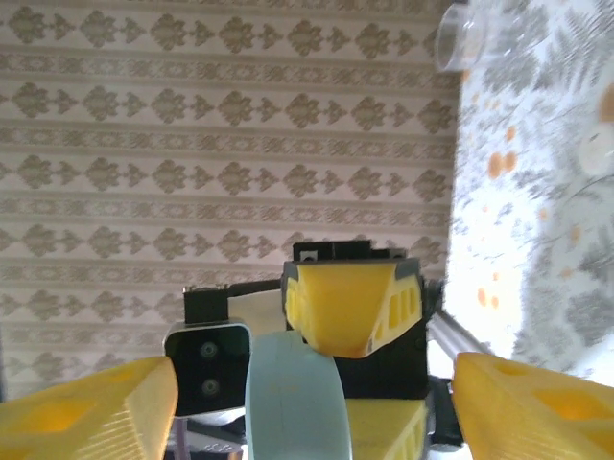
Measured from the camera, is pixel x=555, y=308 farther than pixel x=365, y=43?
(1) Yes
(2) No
2

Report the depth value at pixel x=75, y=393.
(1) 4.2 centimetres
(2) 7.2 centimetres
2

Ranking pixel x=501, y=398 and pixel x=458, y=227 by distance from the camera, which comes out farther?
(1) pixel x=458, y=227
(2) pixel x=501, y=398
1

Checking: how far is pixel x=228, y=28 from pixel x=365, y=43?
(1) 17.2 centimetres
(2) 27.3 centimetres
2

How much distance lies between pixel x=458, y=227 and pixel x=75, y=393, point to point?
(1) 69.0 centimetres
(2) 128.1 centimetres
1

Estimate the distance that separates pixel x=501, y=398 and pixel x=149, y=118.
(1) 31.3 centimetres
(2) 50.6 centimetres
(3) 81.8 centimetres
3

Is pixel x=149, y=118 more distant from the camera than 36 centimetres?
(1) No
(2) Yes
2

